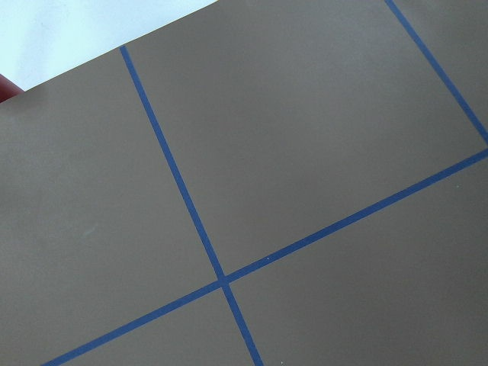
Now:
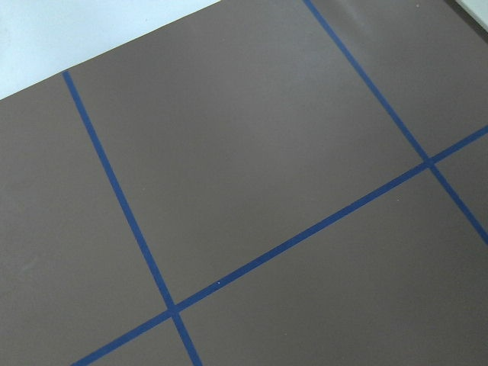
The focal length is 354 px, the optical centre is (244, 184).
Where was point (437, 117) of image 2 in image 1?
out of view
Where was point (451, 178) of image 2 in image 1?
out of view
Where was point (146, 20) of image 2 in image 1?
out of view
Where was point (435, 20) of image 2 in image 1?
out of view
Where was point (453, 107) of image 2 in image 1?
out of view
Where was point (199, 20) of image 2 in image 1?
out of view
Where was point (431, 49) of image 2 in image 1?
out of view
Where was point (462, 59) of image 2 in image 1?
out of view
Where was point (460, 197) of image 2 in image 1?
out of view
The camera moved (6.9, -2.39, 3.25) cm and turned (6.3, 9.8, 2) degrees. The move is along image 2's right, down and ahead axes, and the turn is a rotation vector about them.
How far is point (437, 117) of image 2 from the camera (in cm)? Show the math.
Match in image 1: out of view, so can't triangulate
Depth ≈ 54.2 cm
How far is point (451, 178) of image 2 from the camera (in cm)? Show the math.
Match in image 1: out of view, so can't triangulate
Depth ≈ 50.9 cm
